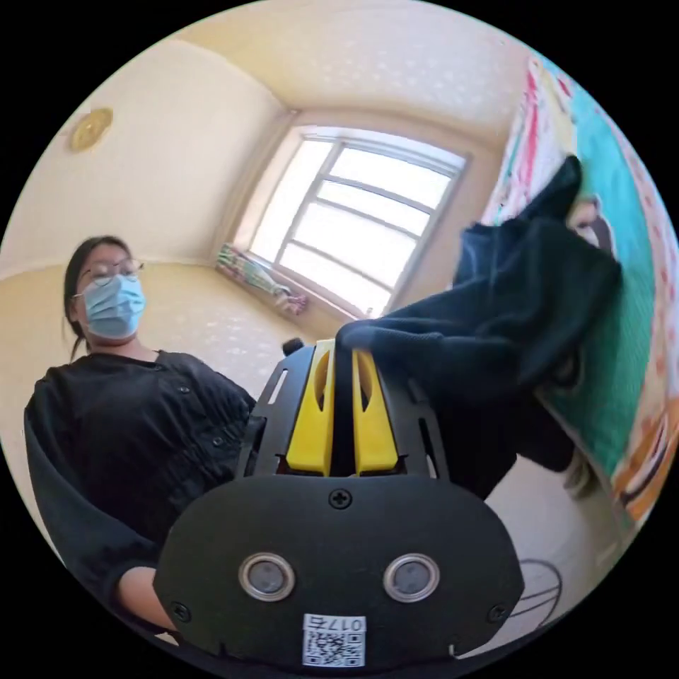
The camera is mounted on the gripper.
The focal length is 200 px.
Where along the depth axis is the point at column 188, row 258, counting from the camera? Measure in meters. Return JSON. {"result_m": 1.92}
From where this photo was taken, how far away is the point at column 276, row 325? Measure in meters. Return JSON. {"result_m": 1.73}
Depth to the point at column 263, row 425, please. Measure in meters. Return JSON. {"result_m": 0.07}
